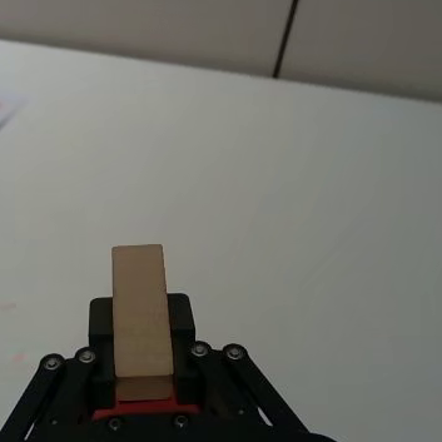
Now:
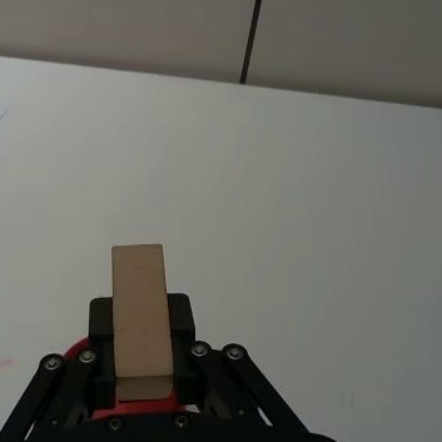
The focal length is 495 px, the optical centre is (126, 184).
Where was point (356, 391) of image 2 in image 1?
[419, 416]
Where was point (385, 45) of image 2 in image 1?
[430, 41]
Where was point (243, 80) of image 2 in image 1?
[276, 74]
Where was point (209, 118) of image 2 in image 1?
[240, 114]
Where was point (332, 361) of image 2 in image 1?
[389, 381]
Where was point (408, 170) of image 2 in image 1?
out of view
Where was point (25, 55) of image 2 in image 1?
[42, 44]
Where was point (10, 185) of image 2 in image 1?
[28, 180]
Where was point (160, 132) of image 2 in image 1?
[189, 127]
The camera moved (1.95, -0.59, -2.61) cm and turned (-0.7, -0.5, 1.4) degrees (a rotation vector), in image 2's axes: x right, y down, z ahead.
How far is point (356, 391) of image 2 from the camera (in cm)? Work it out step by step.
Match in image 1: (419, 416)
Lens distortion: small
Without the rotation = (419, 416) rotated by (0.7, 0.5, -1.4) degrees = (429, 403)
Disparity in x = 429 - 356 = 73 px
Pixels from centre = 429 - 126 = 303 px
Depth = (focal length × move right - pixels from centre × move ahead) / disparity = (495 × 1.95 - 303 × (-2.61)) / 73 = (965.25 - (-790.83)) / 73 = 1756.08 / 73 = 24.1 cm
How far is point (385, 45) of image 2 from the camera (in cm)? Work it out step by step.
Match in image 1: (430, 41)
Lens distortion: small
Without the rotation = (430, 41) rotated by (0.7, 0.5, -1.4) degrees = (433, 26)
Disparity in x = 433 - 385 = 48 px
Pixels from centre = 433 - 126 = 307 px
Depth = (focal length × move right - pixels from centre × move ahead) / disparity = (495 × 1.95 - 307 × (-2.61)) / 48 = (965.25 - (-801.27)) / 48 = 1766.52 / 48 = 36.8 cm
